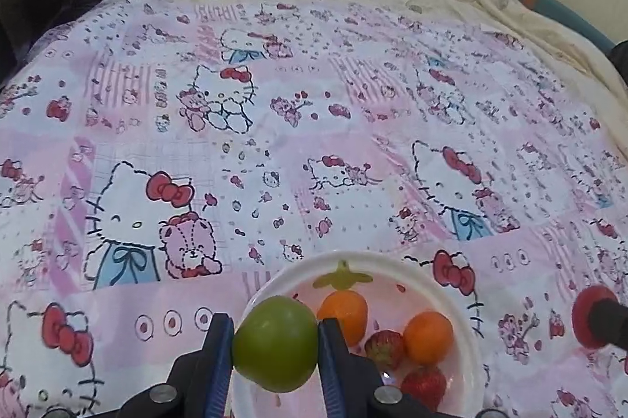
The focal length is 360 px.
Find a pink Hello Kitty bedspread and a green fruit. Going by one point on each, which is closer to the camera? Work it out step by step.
Pink Hello Kitty bedspread: pixel (166, 153), depth ≈ 33.2 cm
Green fruit: pixel (276, 341), depth ≈ 10.6 cm
Comparison: 10.6 < 33.2
Closer to the camera: green fruit
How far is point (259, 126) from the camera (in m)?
0.377
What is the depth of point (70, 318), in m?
0.219
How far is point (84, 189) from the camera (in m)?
0.283
